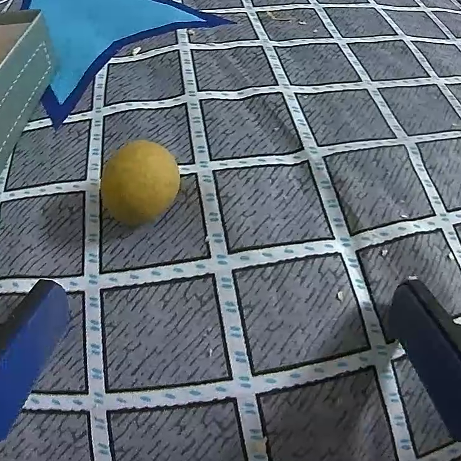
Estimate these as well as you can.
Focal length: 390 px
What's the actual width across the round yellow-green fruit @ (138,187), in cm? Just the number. 3
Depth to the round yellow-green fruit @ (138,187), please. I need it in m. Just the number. 0.12
